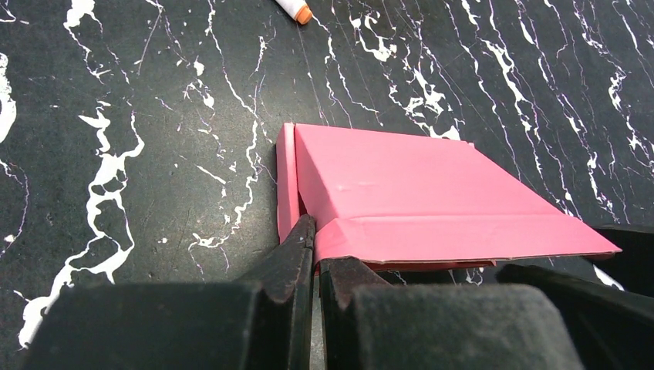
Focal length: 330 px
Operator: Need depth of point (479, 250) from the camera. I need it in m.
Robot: 0.116 m
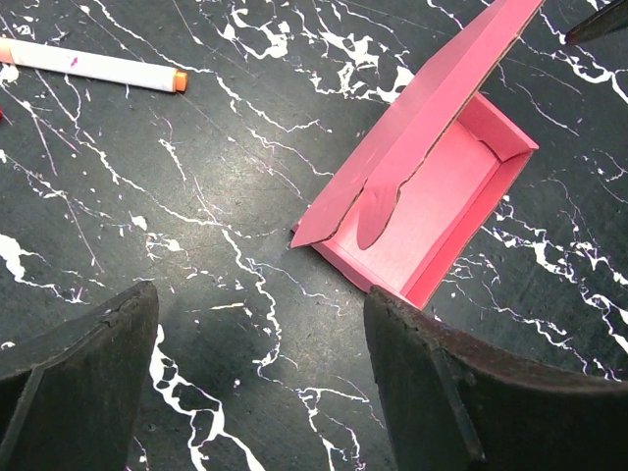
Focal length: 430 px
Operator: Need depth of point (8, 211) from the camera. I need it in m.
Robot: 0.205 m
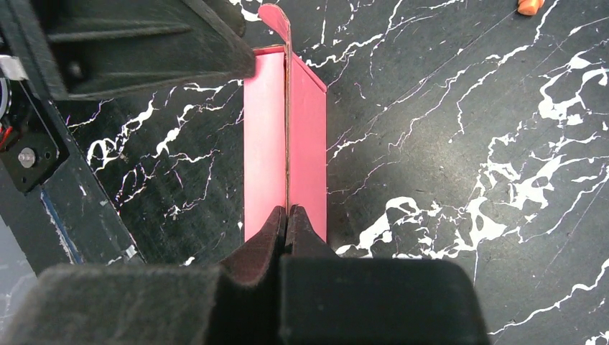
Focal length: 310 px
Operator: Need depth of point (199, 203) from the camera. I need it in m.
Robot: 0.258 m
